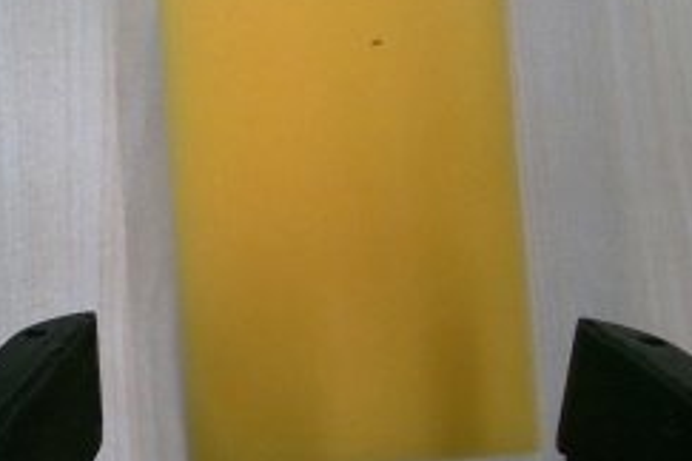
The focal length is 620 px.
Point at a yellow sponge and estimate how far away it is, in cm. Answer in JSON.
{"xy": [348, 234], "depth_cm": 12.1}
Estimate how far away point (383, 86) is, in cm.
12.2
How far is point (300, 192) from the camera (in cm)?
12.1
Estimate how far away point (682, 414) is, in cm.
7.0
